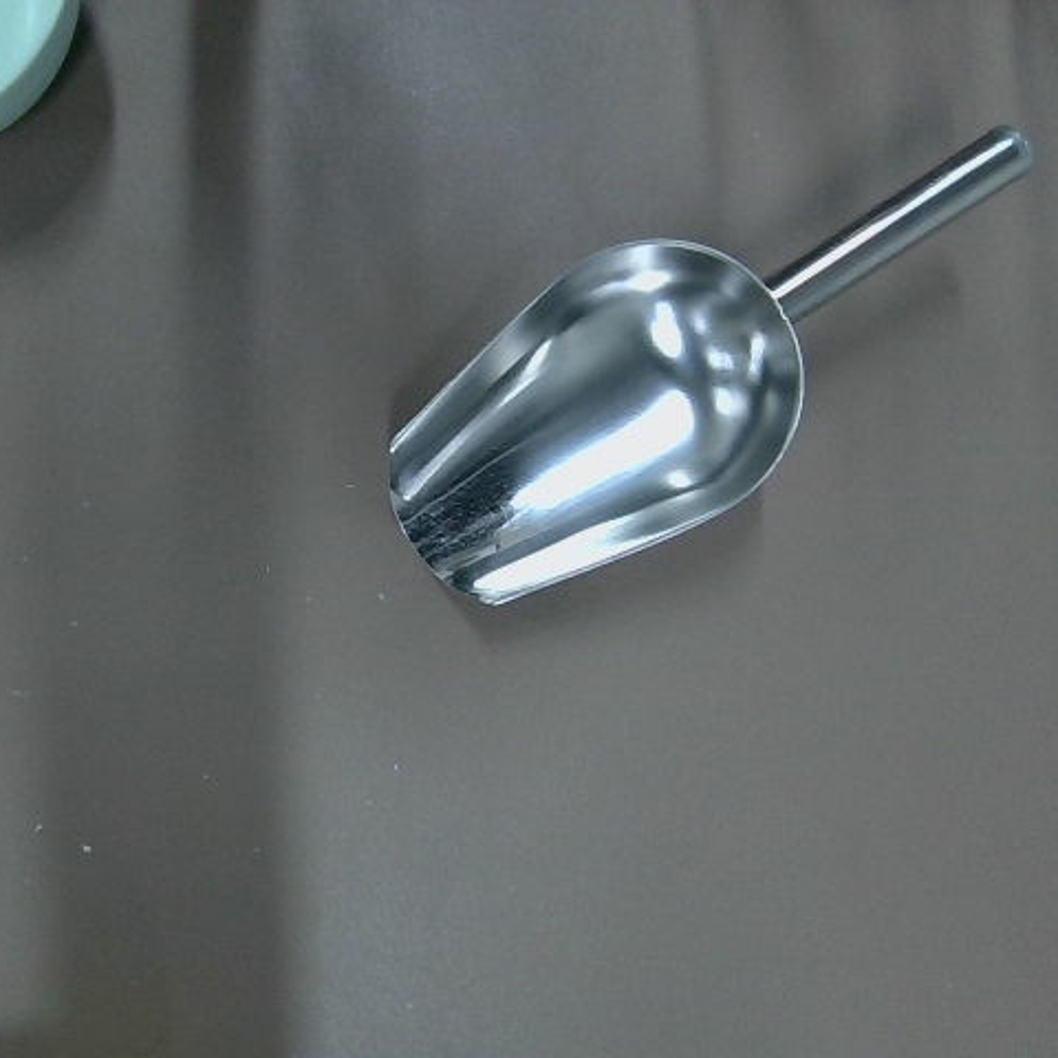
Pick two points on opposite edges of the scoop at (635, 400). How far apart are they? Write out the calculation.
Real span: about 24.7 cm
Endpoints: (419, 552), (1019, 132)
Span in pixels = sqrt((1019 - 419)^2 + (552 - 132)^2) = 732 px
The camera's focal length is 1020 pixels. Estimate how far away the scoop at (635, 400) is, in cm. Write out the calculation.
Depth = focal length * real span / span in pixels = 1020 * 24.7 / 732 = 34.4 cm
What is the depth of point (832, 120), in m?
0.390
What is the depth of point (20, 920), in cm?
37.6
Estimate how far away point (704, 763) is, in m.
0.378
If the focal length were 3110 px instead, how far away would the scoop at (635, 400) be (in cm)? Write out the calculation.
Depth = focal length * real span / span in pixels = 3110 * 24.7 / 732 = 104.9 cm
